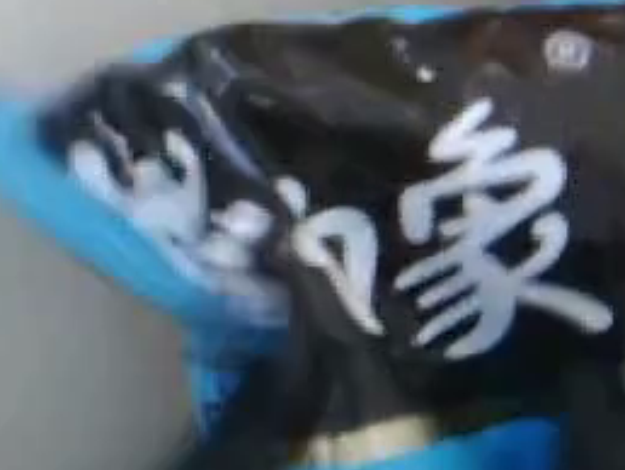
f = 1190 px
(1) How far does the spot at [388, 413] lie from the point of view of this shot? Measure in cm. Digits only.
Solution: 9.5
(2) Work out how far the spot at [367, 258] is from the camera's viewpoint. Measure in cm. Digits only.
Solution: 9.3
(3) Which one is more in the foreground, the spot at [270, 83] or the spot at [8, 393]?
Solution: spot at [270, 83]
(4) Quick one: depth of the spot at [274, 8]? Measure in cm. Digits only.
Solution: 16.2
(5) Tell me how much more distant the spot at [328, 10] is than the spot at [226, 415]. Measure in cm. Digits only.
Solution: 6.3
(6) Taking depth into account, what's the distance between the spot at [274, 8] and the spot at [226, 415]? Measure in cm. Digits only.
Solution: 7.4
